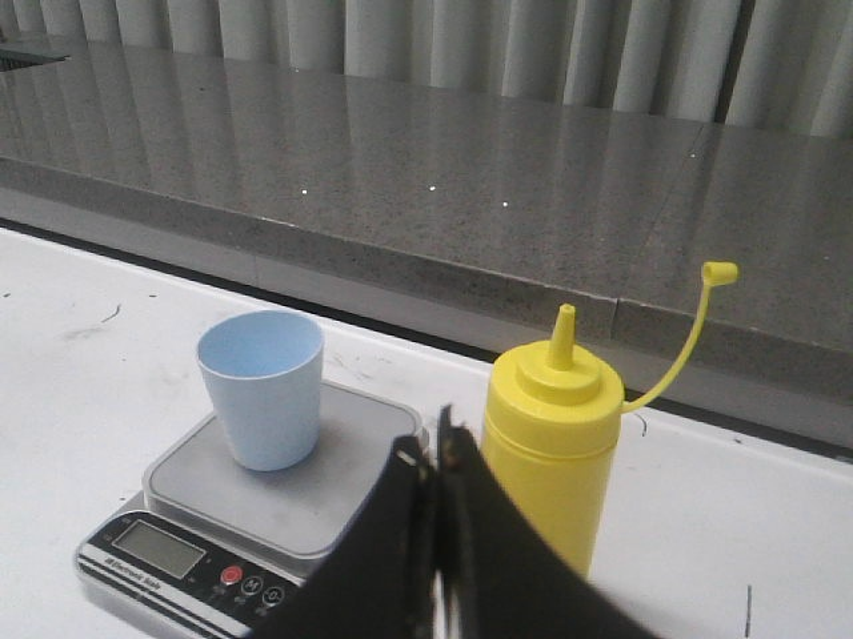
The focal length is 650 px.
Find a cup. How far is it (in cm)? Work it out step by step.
Location: (259, 358)
Edges: (260, 312), (260, 470)
Span in the image = 470 - 312 = 158 px
Real span ≈ 10.1 cm
Distance from the camera = focal length * real span / span in the image = 650 * 10.1 / 158 = 41.6 cm
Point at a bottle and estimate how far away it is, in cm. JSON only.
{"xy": [555, 402], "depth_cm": 29.5}
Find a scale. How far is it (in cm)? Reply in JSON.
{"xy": [217, 539], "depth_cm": 39.1}
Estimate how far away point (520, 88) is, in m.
1.095
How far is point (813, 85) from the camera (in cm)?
95.3
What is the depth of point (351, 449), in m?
0.442
